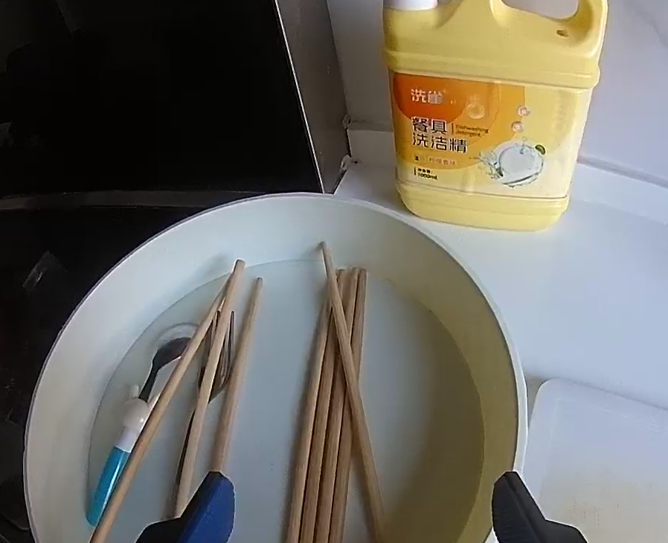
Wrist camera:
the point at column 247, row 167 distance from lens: 400 mm
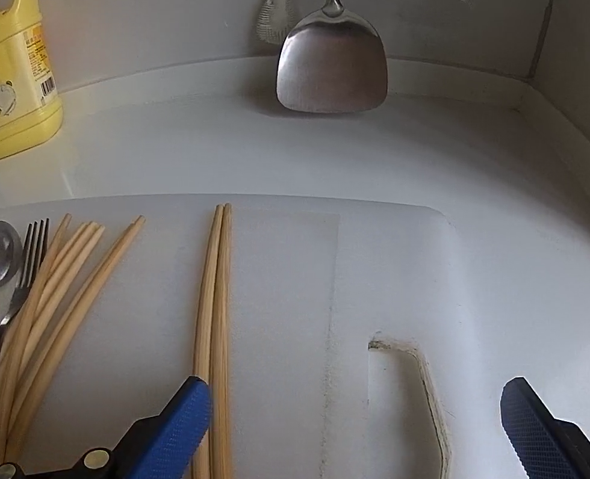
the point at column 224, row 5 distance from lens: 326 mm
